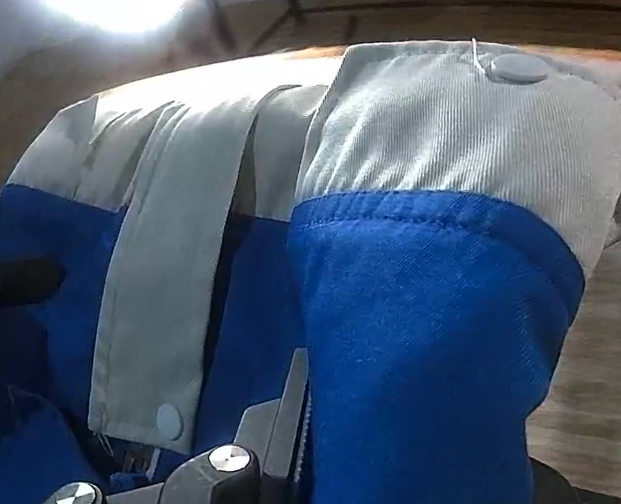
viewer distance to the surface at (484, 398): 0.070 metres
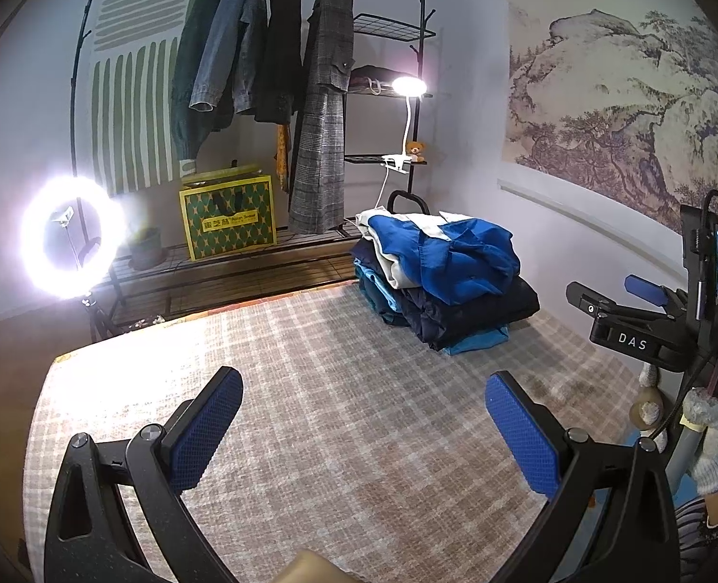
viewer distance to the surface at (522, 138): 1.029 metres
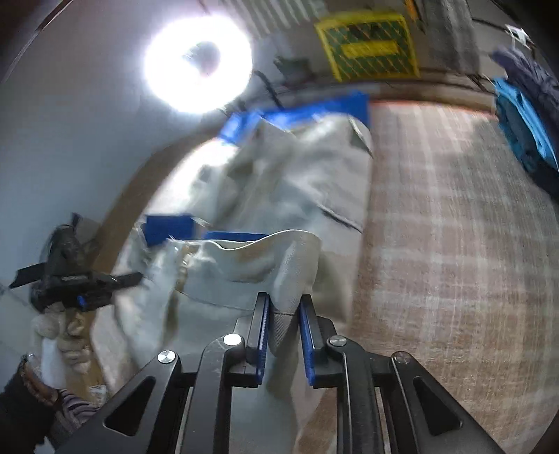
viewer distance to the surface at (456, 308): 0.125 metres
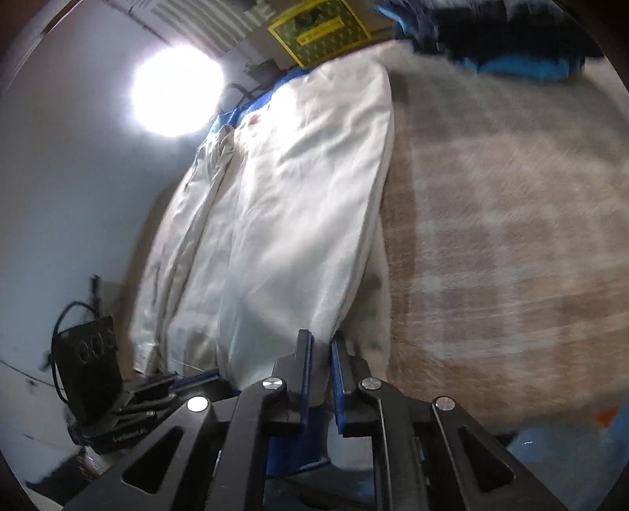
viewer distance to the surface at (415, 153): 0.190 metres
